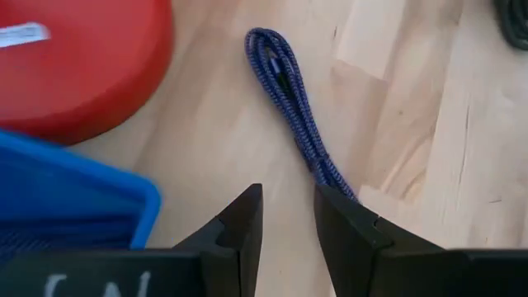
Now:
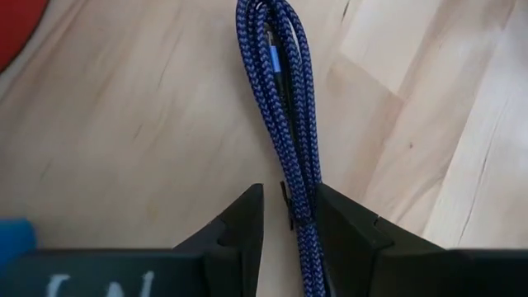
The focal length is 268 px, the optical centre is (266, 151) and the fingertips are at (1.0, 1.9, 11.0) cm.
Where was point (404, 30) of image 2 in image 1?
[379, 38]
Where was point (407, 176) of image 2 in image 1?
[402, 135]
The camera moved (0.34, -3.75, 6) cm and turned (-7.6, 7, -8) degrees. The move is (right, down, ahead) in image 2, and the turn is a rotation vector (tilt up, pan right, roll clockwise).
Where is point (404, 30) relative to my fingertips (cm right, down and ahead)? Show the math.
Match in image 1: (379, 38)
Lens distortion: small
Without the rotation = (379, 38) rotated by (7.6, -7, 8) degrees = (365, 16)
Shift in x = 365 - 404 = -39 px
Pixels from centre = 365 - 266 = 99 px
Depth = (focal length * move right - pixels from centre * move ahead) / shift = (268 * 0.34 - 99 * 6) / (-39) = (91.12 - 594) / (-39) = -502.88 / (-39) = 12.9 cm
Right of the camera = (x - centre x) * depth / focal length = (404 - 266) * 12.9 / 268 = 6.6 cm
Down from the camera = (y - centre y) * depth / focal length = (30 - 151) * 12.9 / 268 = -5.8 cm
From the fingertips = (right, down, depth) - fingertips = (6.6, -5.8, 12.9) - (1.0, 1.9, 11.0) = (5.6, -7.7, 1.9) cm
Is that point where the fingertips would close? no
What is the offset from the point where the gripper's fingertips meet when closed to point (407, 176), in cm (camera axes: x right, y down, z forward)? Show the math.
Match in image 1: (402, 135)
Lens distortion: small
Without the rotation = (402, 135) rotated by (7.6, -7, 8) degrees = (368, 117)
Shift in y = 117 - 176 = -59 px
Pixels from centre = 117 - 151 = -34 px
Depth = (focal length * move down - pixels from centre * move ahead) / shift = (268 * (-3.75) - (-34) * 6) / (-59) = (-1005 - (-204)) / (-59) = -801 / (-59) = 13.6 cm
Right of the camera = (x - centre x) * depth / focal length = (407 - 266) * 13.6 / 268 = 7.2 cm
Down from the camera = (y - centre y) * depth / focal length = (176 - 151) * 13.6 / 268 = 1.3 cm
From the fingertips = (right, down, depth) - fingertips = (7.2, 1.3, 13.6) - (1.0, 1.9, 11.0) = (6.2, -0.6, 2.6) cm
Is that point where the fingertips would close? no
